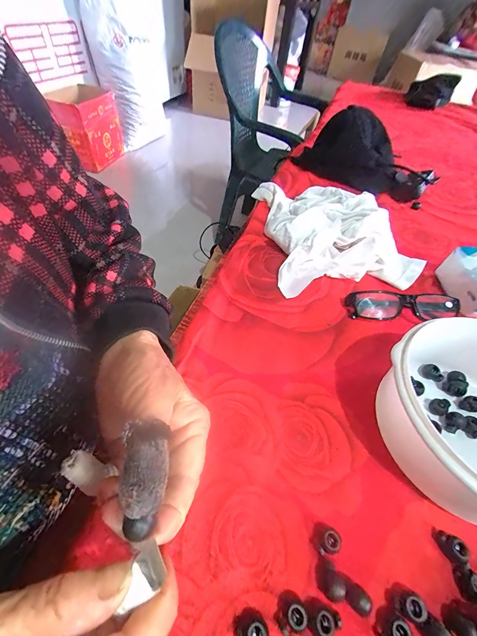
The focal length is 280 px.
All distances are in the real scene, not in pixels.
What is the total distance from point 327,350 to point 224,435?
0.495 ft

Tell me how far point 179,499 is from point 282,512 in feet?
0.34

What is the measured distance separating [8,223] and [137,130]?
6.084ft

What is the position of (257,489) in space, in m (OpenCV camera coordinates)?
(0.015, 0.137, 0.224)

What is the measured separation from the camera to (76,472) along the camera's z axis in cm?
15.5

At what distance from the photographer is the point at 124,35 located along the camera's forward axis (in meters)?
1.41

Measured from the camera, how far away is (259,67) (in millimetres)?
998

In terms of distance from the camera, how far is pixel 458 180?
2.228 feet

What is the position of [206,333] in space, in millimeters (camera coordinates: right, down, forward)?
(-36, 17, 316)

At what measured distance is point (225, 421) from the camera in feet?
0.83

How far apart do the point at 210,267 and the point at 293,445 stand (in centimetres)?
64.3

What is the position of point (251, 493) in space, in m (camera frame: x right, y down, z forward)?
(0.010, 0.139, 0.222)

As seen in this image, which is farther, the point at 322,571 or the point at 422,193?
the point at 422,193

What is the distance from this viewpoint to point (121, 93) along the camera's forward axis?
1.51 meters

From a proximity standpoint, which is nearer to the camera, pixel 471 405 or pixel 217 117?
pixel 471 405

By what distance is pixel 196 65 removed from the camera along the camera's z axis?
194.8cm

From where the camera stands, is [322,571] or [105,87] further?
[105,87]

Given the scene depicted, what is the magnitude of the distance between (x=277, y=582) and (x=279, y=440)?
3.65 inches

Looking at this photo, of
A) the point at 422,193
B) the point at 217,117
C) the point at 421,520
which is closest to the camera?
the point at 421,520

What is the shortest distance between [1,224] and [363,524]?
31.8 cm

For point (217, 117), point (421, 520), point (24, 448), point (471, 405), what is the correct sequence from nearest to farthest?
point (24, 448)
point (421, 520)
point (471, 405)
point (217, 117)

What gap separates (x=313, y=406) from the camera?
276 millimetres

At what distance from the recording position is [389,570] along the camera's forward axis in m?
0.20
